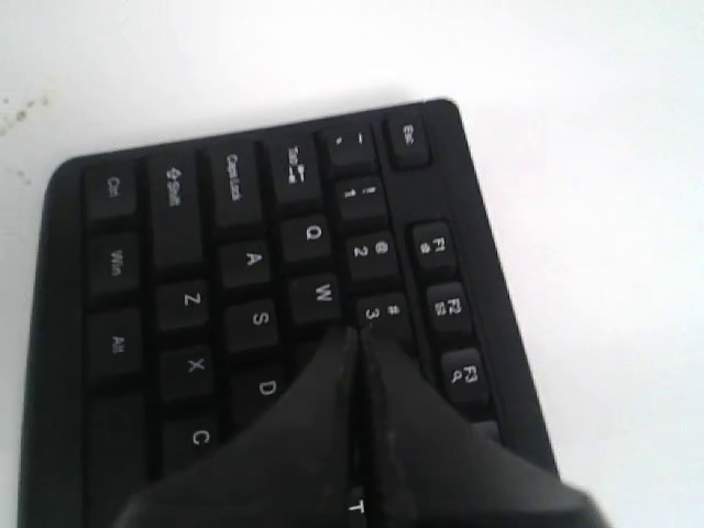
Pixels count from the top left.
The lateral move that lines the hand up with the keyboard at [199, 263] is 5 cm left.
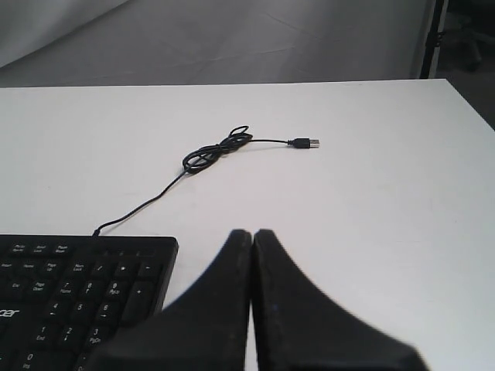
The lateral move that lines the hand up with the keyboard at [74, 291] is 13 cm left.
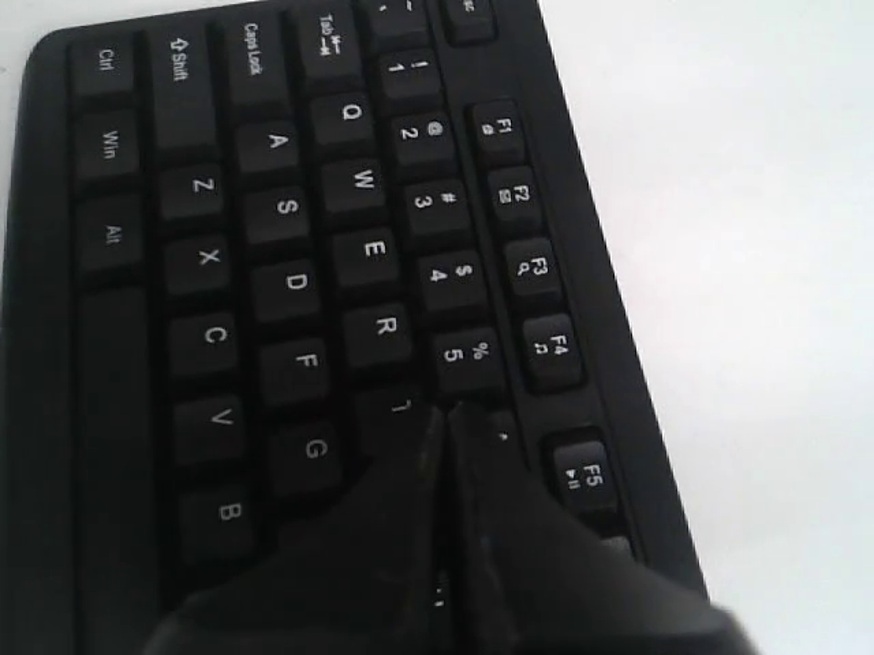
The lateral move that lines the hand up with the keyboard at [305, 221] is 3 cm left.
